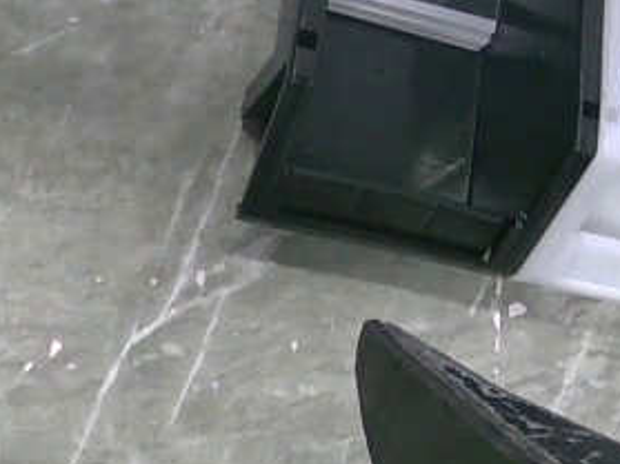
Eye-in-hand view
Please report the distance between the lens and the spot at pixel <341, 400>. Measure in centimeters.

37.7

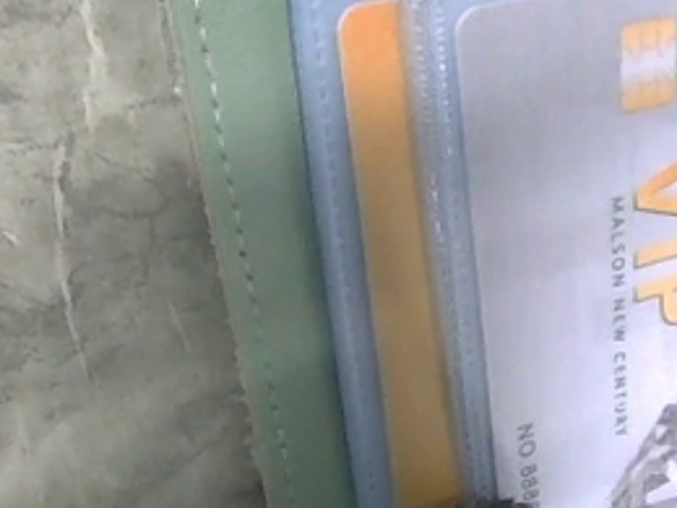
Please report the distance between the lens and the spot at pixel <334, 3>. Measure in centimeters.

12.8

